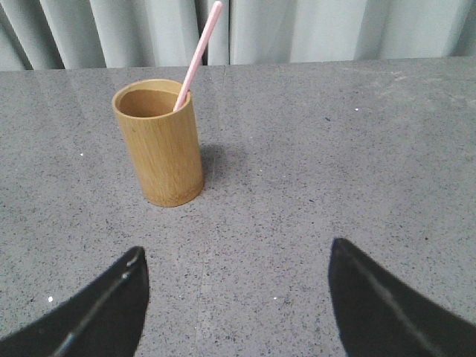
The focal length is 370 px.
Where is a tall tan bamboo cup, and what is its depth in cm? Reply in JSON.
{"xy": [161, 137], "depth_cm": 36.6}
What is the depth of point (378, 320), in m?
0.080
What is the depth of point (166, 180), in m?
0.408
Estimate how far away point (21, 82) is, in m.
0.686
